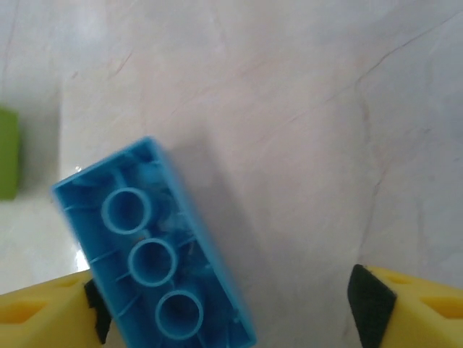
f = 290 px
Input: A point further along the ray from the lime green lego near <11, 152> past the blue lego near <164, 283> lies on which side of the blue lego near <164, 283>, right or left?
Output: Right.
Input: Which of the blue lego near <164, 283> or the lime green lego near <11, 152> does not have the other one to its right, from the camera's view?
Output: The blue lego.
